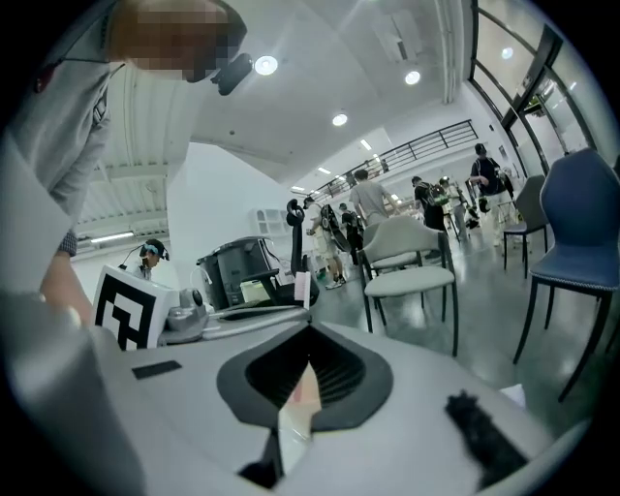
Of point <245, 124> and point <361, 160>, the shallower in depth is point <245, 124>.
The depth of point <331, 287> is 2.42 m.
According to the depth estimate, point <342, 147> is 5.85 m from the camera.
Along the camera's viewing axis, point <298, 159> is 6.40 m out.
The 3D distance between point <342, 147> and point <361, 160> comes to 1.21 m.
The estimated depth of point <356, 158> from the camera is 6.29 m.
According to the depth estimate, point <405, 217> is 0.90 m from the camera.
